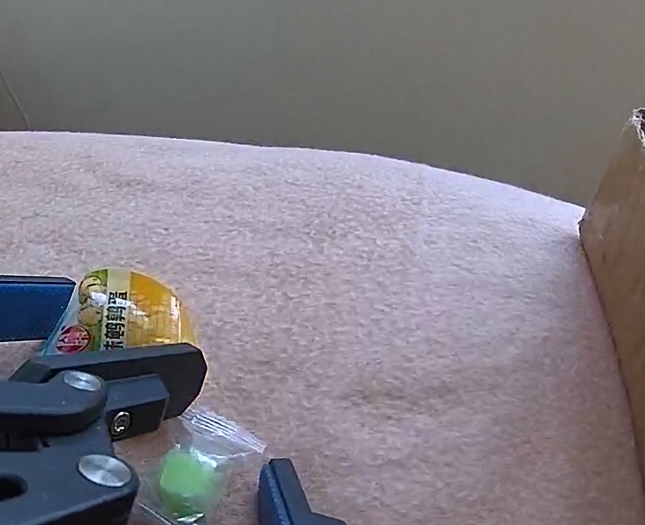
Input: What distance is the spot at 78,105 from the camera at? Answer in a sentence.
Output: Seen from the camera, the spot at 78,105 lies at a depth of 62.0 cm.
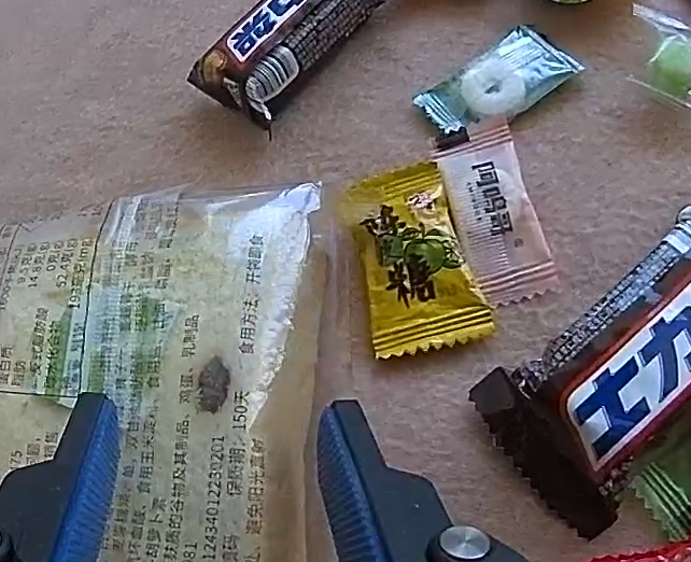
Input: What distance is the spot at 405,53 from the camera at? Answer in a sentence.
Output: Seen from the camera, the spot at 405,53 lies at a depth of 19.5 cm.
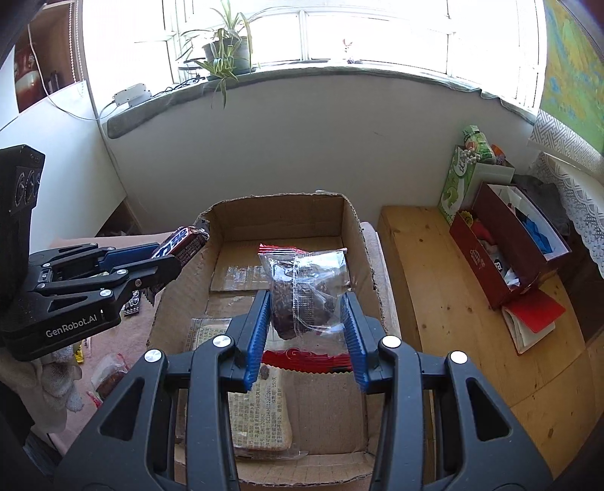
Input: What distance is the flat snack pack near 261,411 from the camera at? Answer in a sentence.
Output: Seen from the camera, the flat snack pack near 261,411 lies at a depth of 12.3 cm.
